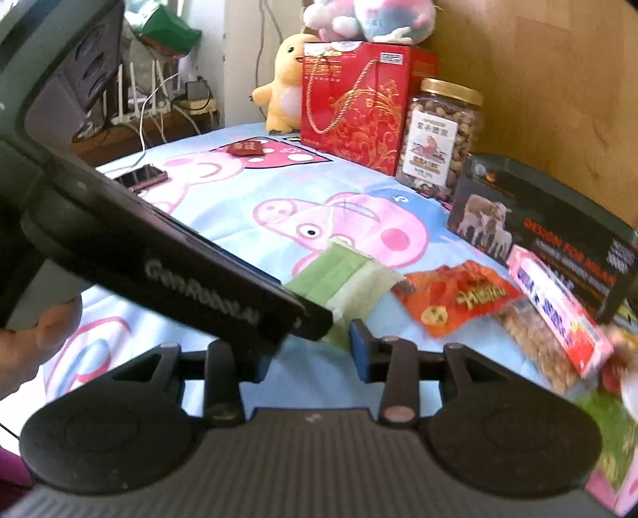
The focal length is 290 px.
<question>What's the camera's distance to the packet at pixel 343,285? (in m)</question>
<answer>roughly 0.173 meters</answer>
<question>Guess how far pixel 428,14 is from the lens. (in m)</question>
<answer>roughly 0.308 meters</answer>
<question>Determine whether pixel 309,176 is positioned at a distance of less than 0.2 meters from the camera. Answer yes or no.</question>
<answer>no</answer>
<question>what is distance of pixel 563,239 to the camera
(in m)</question>
<answer>roughly 0.178 meters</answer>
<question>Is pixel 205,85 less than 1.5 meters out from the lens? Answer yes or no.</question>
<answer>yes</answer>
<question>Is the distance from the camera to pixel 144,421 greater than the distance to pixel 464,167? Answer yes or no.</question>
<answer>no</answer>
<question>The packet at pixel 343,285 from pixel 286,51, distance? (in m)</question>
<answer>roughly 0.512 meters</answer>
<question>In three-dimensional space, how far apart are pixel 309,176 and pixel 144,421? (in m)</question>
<answer>roughly 0.361 meters</answer>
